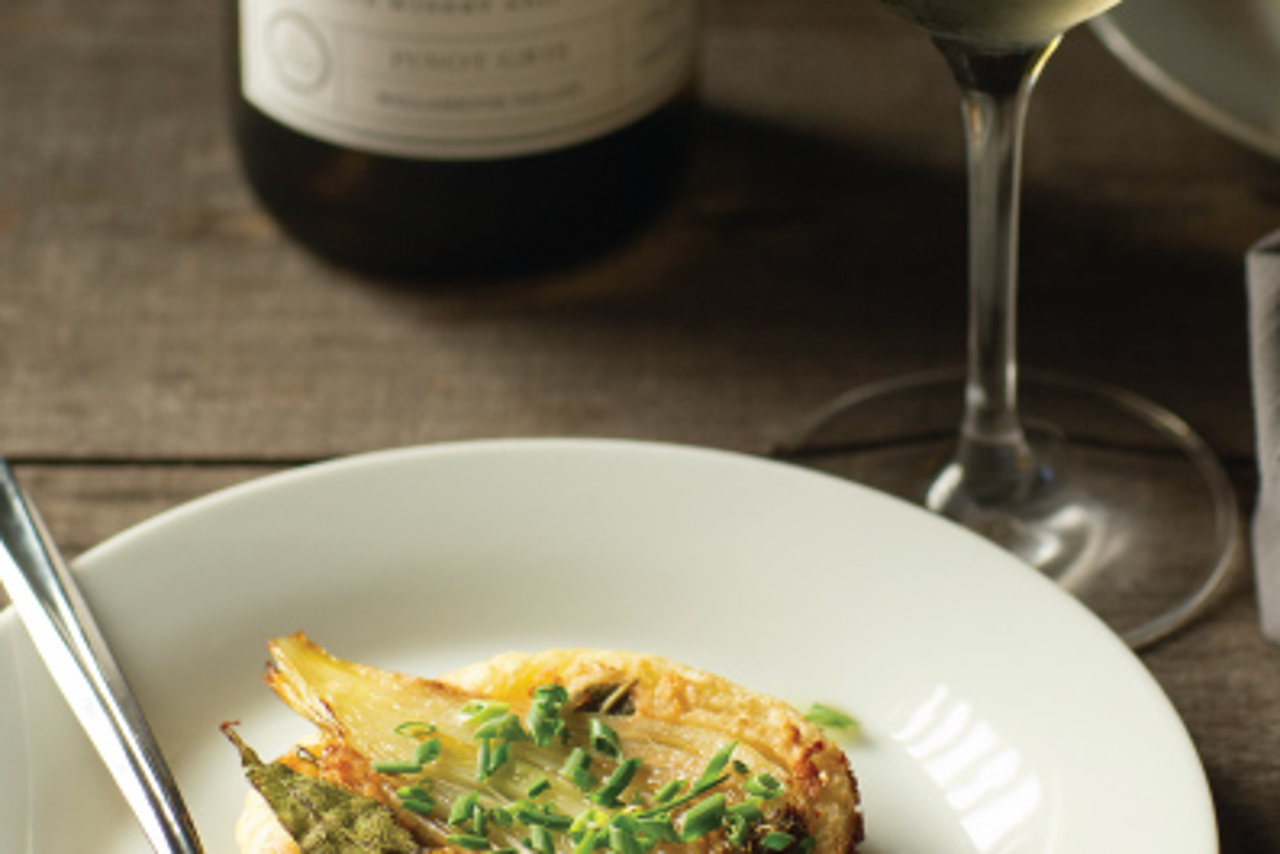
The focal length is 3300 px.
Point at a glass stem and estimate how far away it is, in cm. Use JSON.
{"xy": [991, 278], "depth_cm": 54.0}
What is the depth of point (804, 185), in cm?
66.0
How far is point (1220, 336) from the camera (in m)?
0.616
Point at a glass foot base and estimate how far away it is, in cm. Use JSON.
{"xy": [1081, 494], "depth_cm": 57.7}
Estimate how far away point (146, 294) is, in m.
0.620
